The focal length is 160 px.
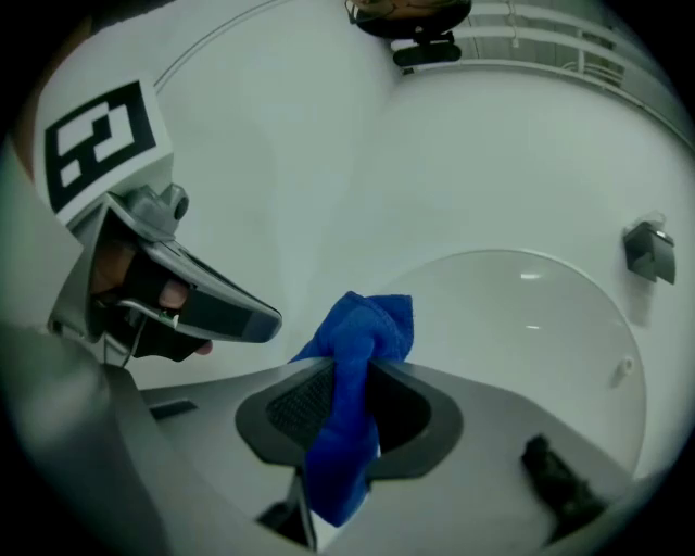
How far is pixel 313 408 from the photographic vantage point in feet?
0.254

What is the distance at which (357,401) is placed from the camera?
0.308 ft

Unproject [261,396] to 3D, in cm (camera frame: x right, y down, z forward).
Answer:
(-3.6, 4.8, 5.2)

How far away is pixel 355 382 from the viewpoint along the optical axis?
3.74 inches

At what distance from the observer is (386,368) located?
0.284 ft

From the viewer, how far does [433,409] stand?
47mm

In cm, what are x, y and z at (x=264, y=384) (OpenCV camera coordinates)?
(-3.9, 4.9, 6.1)

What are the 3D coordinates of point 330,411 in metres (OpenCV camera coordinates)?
(-0.014, 0.094, 0.095)

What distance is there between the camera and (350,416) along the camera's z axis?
3.63 inches

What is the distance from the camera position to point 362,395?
0.095m

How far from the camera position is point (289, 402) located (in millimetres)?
60

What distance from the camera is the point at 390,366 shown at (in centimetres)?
8.9
